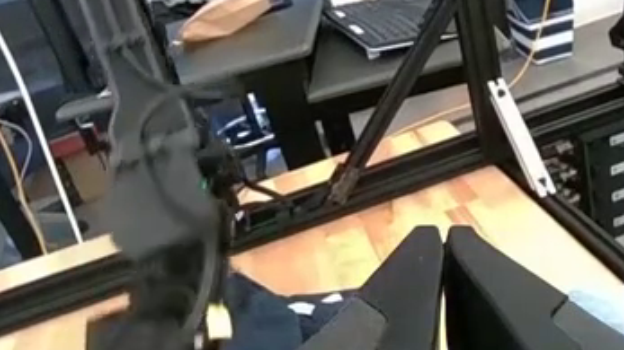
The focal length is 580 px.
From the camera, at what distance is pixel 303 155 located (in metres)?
1.047

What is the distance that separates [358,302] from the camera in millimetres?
74

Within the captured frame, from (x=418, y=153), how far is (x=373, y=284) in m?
0.722

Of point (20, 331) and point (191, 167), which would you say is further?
point (20, 331)

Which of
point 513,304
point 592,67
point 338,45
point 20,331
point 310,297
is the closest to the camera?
point 513,304

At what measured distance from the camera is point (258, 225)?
2.458 feet

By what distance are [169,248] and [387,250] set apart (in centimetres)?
33.3

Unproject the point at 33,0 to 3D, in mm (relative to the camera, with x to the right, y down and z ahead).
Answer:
(-467, -296, 1022)

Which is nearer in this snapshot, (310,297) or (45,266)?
(310,297)

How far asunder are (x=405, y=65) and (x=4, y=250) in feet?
8.845

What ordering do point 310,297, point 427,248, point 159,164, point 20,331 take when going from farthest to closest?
point 20,331 > point 310,297 > point 159,164 > point 427,248

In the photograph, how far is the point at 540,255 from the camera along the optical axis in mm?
564

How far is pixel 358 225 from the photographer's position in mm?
708

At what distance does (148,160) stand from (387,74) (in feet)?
2.180

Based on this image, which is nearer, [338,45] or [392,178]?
[392,178]

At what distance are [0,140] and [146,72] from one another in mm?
2050

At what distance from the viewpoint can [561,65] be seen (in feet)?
10.114

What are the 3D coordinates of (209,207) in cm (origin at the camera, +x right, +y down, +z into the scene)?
(-6.3, 2.0, 37.4)

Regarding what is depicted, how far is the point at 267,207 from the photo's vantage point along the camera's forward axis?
2.551ft

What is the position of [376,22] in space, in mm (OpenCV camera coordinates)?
(130, -303, 1137)

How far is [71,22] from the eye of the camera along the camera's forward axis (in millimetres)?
1053

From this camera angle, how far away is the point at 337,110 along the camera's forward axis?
3.284 ft

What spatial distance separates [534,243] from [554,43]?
293.1 cm
